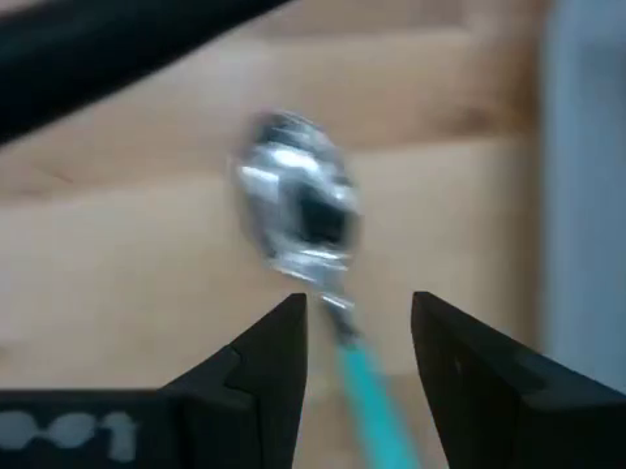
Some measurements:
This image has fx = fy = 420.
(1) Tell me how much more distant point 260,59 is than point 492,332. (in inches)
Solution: By about 3 inches.
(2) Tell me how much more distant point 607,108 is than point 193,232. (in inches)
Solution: By about 1 inch.
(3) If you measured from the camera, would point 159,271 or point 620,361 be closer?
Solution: Pretty sure it's point 159,271.
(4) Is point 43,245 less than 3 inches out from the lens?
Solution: No.
